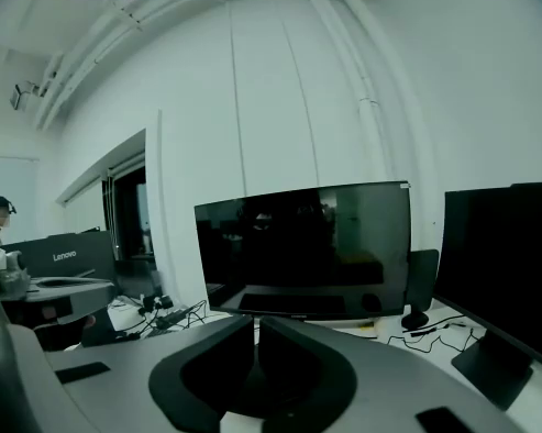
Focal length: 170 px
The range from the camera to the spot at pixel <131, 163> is 105 cm.
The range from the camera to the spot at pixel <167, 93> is 77 cm.
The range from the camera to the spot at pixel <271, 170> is 68 cm.
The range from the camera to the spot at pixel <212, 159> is 72 cm.
